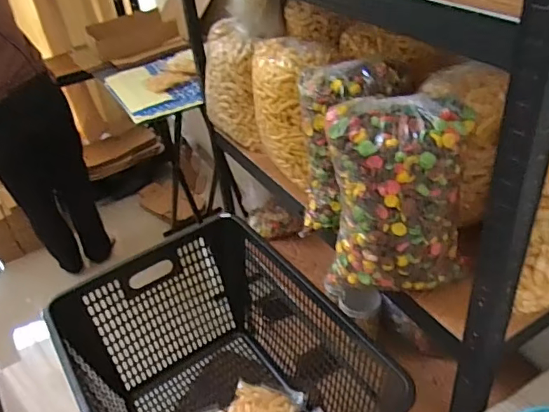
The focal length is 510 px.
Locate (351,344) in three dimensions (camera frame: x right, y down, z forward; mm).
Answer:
(134, 242, 887)

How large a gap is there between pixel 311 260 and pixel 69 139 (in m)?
1.118

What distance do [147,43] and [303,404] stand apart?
127.5cm

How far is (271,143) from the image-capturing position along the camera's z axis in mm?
1003

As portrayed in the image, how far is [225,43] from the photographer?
107.9cm

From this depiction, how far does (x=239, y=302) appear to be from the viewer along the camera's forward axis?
1.203 metres

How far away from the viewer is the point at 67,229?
6.853ft

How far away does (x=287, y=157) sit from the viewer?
39.44 inches

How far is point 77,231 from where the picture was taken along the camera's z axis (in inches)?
83.79

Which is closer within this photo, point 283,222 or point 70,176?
point 283,222

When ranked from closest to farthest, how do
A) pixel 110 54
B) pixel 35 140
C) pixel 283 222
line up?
1. pixel 283 222
2. pixel 110 54
3. pixel 35 140

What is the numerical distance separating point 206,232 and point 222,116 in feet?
0.874

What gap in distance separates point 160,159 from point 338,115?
6.843 feet

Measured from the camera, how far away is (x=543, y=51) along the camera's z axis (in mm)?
434

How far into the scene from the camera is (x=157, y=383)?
1.162 metres

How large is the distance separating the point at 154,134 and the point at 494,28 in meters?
2.258

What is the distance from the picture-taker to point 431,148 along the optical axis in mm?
628

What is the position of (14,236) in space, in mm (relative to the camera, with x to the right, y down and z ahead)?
(-1149, 136, 2235)

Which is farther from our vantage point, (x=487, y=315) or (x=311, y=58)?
(x=311, y=58)

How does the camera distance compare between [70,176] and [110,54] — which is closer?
[110,54]

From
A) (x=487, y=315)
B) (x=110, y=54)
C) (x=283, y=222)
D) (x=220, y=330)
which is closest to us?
(x=487, y=315)

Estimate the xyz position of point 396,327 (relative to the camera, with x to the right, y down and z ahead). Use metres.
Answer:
(0.268, 0.266, 1.111)

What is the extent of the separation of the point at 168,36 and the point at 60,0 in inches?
32.41
